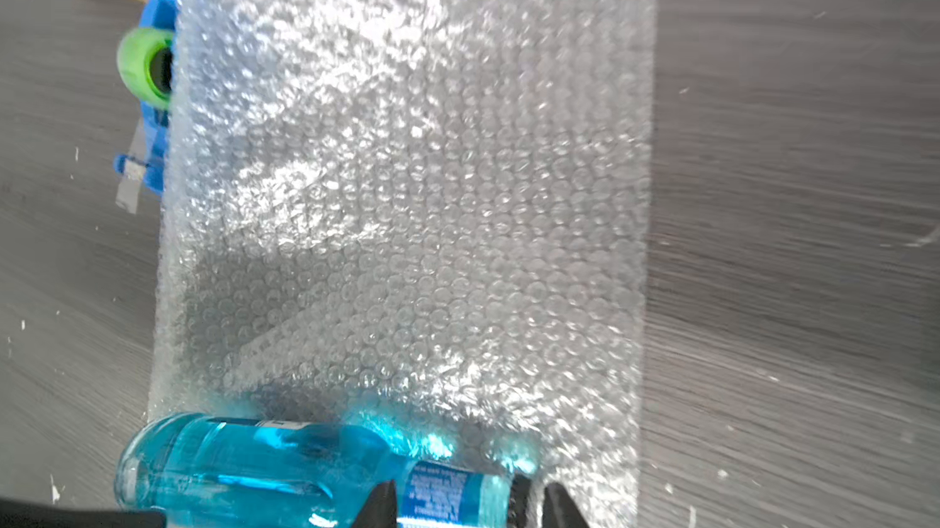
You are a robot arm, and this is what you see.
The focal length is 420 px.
gap fingertips the bottle near (259, 475): 15 centimeters
